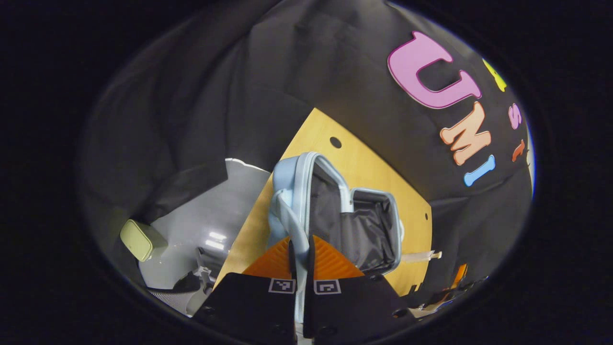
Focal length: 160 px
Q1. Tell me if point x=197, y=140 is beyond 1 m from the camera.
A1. no

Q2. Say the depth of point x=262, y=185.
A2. 1.031 m

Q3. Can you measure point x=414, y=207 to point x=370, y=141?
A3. 0.499 m

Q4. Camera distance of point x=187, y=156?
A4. 0.542 m

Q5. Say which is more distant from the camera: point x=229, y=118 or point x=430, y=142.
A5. point x=229, y=118

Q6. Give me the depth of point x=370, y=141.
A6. 0.623 m

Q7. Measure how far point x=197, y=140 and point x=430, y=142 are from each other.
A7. 1.006 m

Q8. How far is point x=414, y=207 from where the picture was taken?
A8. 0.690 m

